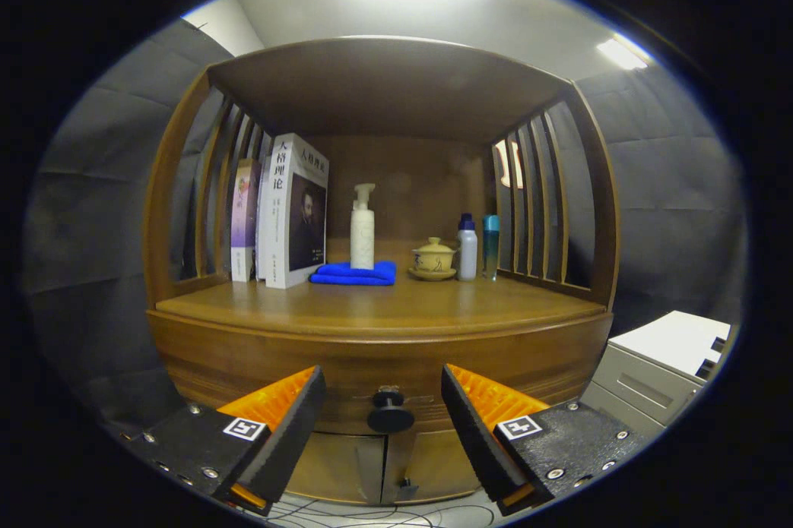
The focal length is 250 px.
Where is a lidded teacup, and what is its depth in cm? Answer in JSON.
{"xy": [433, 258], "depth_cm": 42.3}
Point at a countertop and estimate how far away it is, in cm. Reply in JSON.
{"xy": [375, 305], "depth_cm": 28.1}
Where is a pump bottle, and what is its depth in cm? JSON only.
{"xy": [361, 227], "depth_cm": 43.3}
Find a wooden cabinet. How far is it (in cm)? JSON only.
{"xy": [382, 353], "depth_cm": 18.9}
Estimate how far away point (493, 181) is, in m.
0.518
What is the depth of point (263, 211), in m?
0.342
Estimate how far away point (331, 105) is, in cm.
35.8
